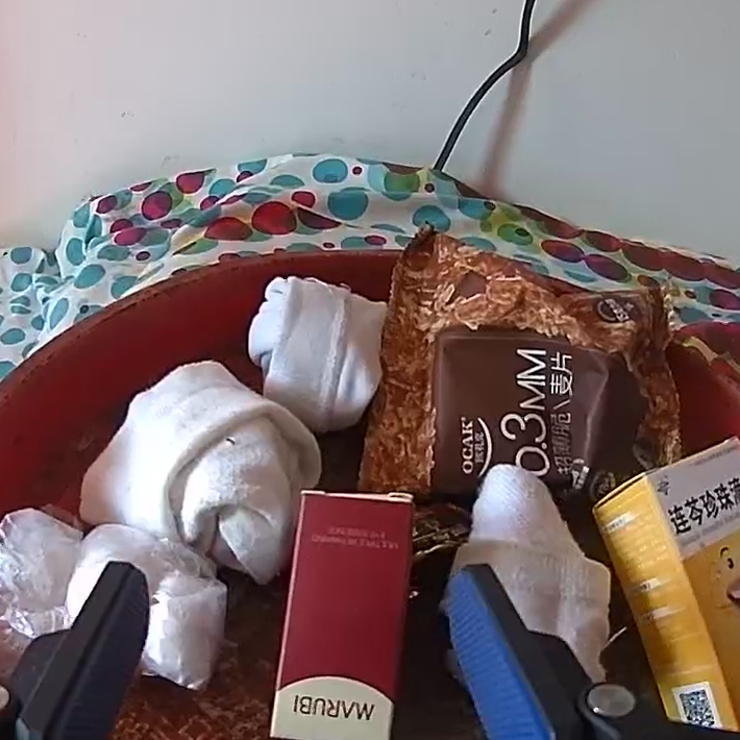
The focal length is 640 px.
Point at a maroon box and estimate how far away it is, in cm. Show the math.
Position in the image: (350, 573)
Edges: (286, 609), (402, 623)
Size in pixels = √((402 − 286)² + (623 − 609)²) = 117 px
Physical size ≈ 2.8 cm
Distance = focal length × physical size / size in pixels = 640 × 2.8 / 117 = 15.3 cm
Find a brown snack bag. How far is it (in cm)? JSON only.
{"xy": [529, 371], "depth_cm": 21.7}
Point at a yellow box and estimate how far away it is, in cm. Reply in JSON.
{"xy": [692, 536], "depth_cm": 15.5}
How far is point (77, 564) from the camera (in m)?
0.156
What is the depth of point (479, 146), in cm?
41.5
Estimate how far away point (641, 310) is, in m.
0.224
